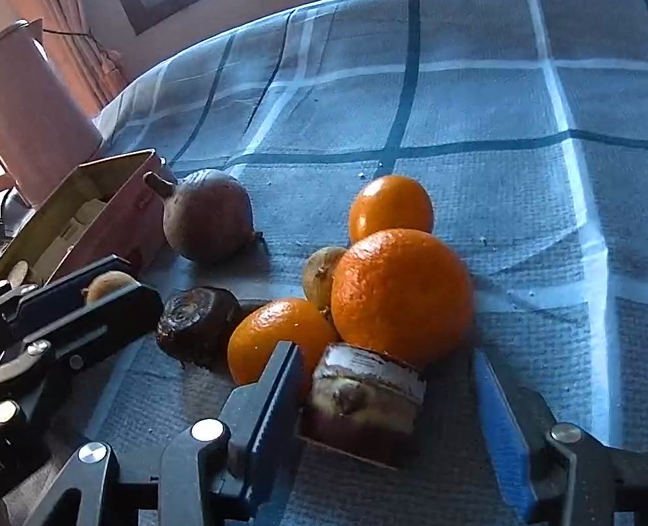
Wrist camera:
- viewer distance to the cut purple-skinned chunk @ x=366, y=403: 10.0cm
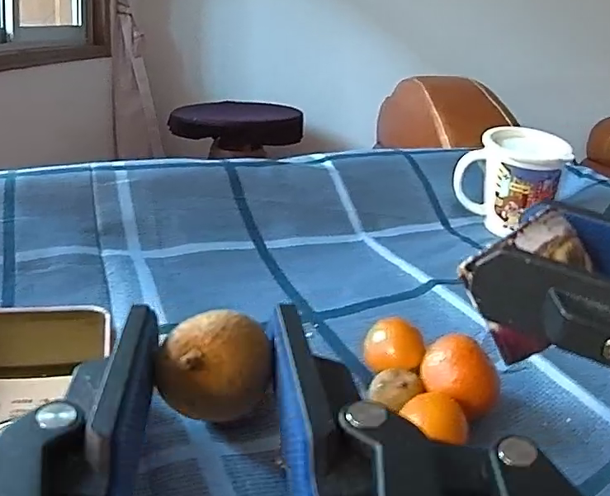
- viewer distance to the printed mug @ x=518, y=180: 46.1cm
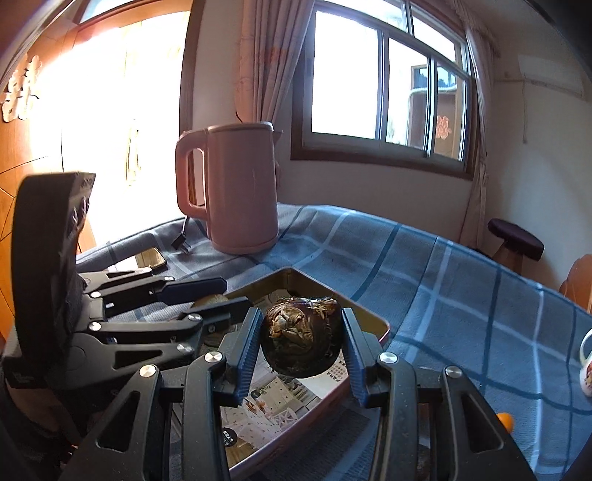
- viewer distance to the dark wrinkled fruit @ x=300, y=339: 9.4cm
